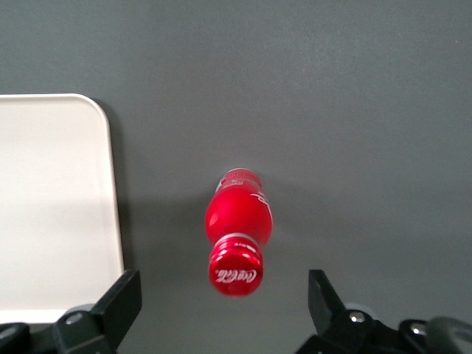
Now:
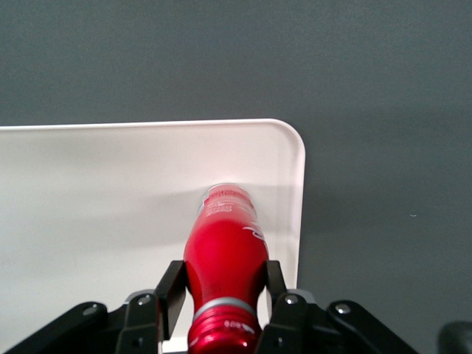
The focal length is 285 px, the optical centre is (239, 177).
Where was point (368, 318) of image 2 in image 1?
on the gripper
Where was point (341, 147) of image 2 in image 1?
[147, 126]
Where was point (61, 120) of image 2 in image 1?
out of view
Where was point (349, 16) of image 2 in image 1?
[134, 17]
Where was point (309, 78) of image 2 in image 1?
[109, 66]
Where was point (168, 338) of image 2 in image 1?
on the gripper
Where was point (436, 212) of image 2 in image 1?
hidden
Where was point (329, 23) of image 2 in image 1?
[119, 22]
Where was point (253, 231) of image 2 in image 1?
moved
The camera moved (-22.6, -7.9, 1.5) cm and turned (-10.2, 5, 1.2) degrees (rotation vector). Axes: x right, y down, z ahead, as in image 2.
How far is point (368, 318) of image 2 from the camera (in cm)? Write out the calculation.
Same point in image 1: it moves with the camera, so can't triangulate
Estimated depth ≈ 9.4 cm
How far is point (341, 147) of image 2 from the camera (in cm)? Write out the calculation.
Same point in image 1: (147, 126)
Lens distortion: small
With the camera's turn undone = (147, 126) rotated by (10.2, -5, -1.2) degrees = (111, 71)
Shift in x = 111 - 341 = -230 px
Pixels from centre = 111 - 239 = -128 px
Depth = (focal length × move right - pixels from centre × move ahead) / shift = (285 × (-22.6) - (-128) × 1.5) / (-230) = (-6441 - (-192)) / (-230) = -6249 / (-230) = 27.2 cm
